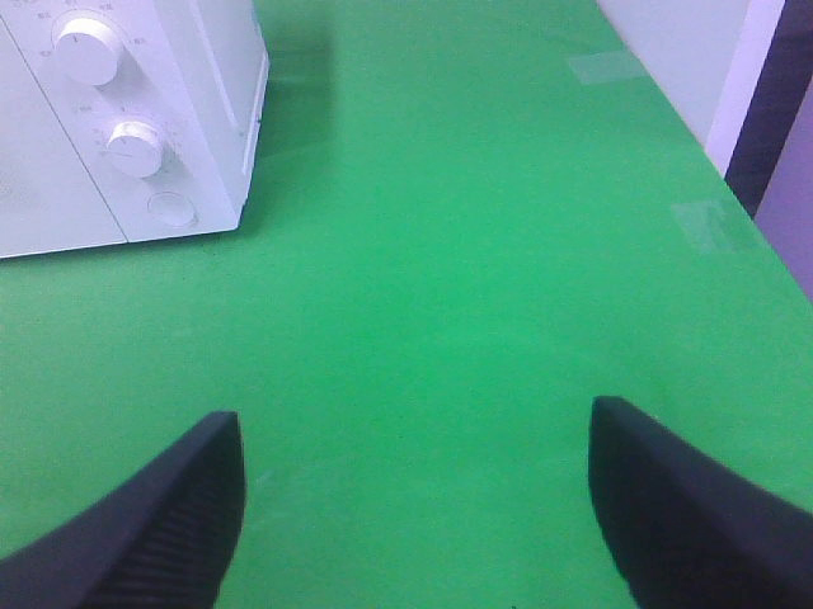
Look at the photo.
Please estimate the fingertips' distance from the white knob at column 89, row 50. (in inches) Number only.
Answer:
14.8
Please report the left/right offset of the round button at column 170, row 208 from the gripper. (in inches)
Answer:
left by 7.0
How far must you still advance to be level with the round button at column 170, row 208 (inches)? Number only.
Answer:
15.5
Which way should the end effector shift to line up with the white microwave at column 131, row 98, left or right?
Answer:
left
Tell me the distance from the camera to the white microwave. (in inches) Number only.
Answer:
17.1
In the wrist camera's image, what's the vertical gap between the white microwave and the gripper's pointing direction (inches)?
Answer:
up by 1.3
